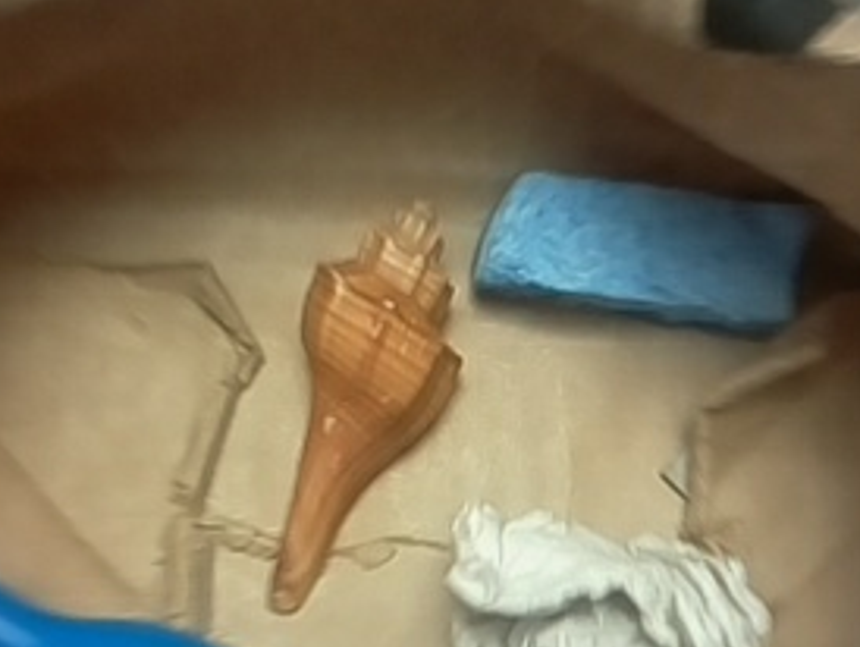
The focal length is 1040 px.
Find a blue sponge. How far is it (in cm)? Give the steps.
Pixel: (638, 249)
Edge pixels: (486, 232), (794, 272)
Apparent size = sqrt((794 - 486)^2 + (272 - 232)^2) = 311 px
Actual size ≈ 6.8 cm
Depth = focal length * actual size / apparent size = 1040 * 6.8 / 311 = 22.7 cm
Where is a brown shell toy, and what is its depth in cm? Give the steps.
Pixel: (381, 365)
Edge pixels: (311, 404), (439, 419)
Apparent size = sqrt((439 - 311)^2 + (419 - 404)^2) = 129 px
Actual size ≈ 2.7 cm
Depth = focal length * actual size / apparent size = 1040 * 2.7 / 129 = 21.8 cm
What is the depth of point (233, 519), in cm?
21.9
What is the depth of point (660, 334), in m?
0.233
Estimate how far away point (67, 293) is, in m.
0.228
